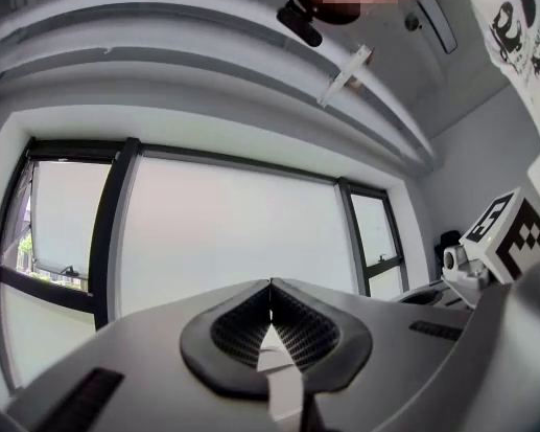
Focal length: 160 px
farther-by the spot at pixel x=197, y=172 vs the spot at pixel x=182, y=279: 20 cm
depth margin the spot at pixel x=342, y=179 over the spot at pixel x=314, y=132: 40 cm
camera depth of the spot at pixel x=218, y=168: 99 cm
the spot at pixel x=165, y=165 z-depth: 83 cm
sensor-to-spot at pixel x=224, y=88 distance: 73 cm
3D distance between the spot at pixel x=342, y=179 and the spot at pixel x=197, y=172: 123 cm
